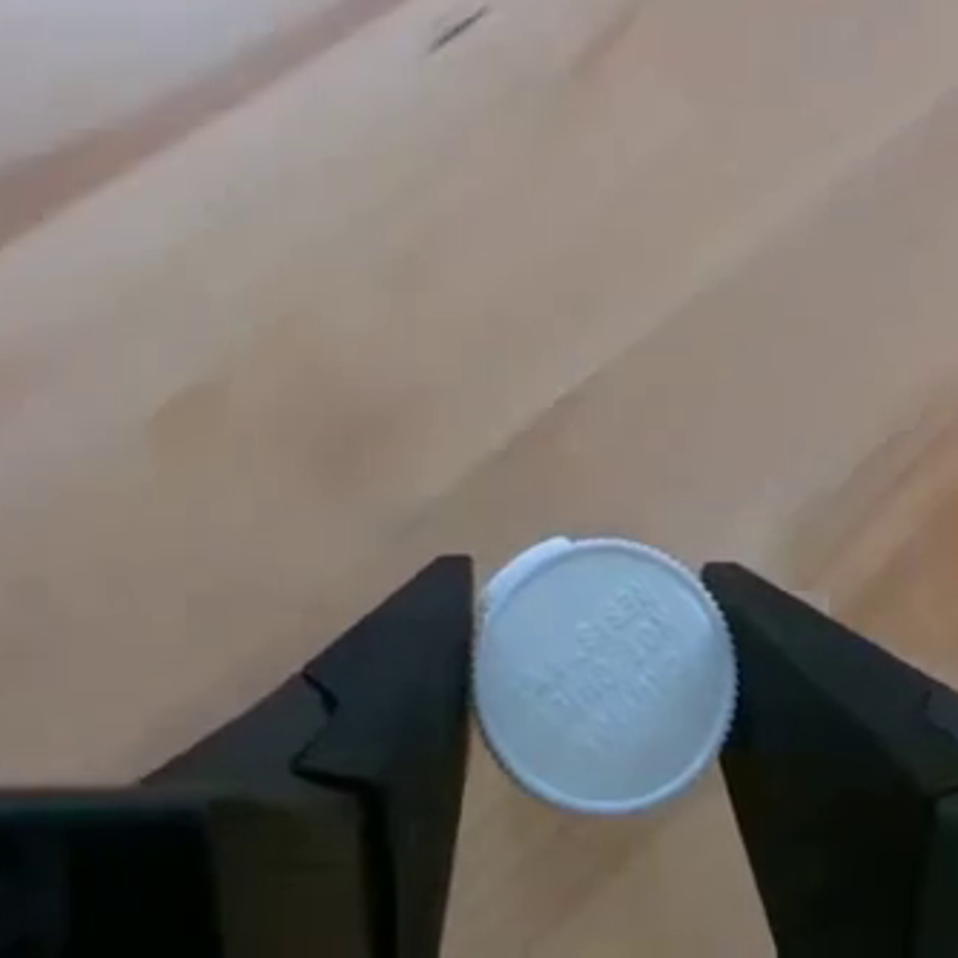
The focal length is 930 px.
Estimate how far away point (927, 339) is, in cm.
19.5
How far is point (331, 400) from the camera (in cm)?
18.4
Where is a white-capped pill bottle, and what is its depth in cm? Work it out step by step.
Position in the image: (600, 675)
Edges: (605, 537), (605, 813)
Size in the image = 813 − 537 = 276 px
Actual size ≈ 2.6 cm
Distance = focal length × actual size / size in the image = 930 × 2.6 / 276 = 8.8 cm
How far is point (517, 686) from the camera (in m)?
0.090
